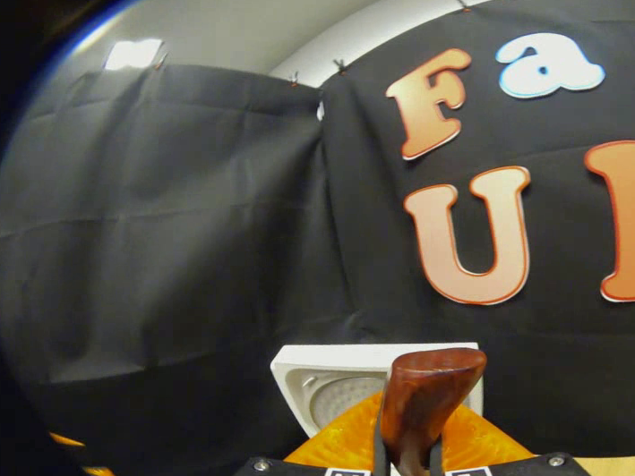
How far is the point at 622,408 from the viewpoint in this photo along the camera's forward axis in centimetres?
20.0

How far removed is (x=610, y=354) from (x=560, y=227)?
0.296 meters

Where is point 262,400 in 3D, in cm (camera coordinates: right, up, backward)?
(-18.2, -47.6, -65.5)

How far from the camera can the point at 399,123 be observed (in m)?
0.753

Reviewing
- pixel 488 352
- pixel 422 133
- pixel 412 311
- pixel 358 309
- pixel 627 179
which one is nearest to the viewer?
pixel 627 179

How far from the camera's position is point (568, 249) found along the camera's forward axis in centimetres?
35.8

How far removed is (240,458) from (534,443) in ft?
2.521

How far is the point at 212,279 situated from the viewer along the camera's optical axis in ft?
2.282

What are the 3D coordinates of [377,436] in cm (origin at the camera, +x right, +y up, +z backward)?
(1.7, -8.6, -8.4)

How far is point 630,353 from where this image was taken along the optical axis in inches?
8.88

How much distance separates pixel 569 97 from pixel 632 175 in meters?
0.219

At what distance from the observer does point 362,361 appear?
0.265 m

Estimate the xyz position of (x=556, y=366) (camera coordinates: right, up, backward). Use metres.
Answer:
(0.445, -0.283, -0.357)

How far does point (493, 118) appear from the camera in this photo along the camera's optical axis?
0.486 metres

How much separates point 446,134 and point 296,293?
24.90 inches

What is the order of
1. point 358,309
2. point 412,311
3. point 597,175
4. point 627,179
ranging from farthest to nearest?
point 358,309, point 412,311, point 597,175, point 627,179

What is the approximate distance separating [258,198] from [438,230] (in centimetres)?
51.7

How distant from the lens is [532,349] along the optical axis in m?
0.412

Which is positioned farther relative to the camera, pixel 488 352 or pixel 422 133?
pixel 422 133

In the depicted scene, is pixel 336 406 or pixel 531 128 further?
pixel 531 128

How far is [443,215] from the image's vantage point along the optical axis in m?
0.620

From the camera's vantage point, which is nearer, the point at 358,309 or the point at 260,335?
the point at 260,335

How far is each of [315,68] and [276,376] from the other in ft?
4.307
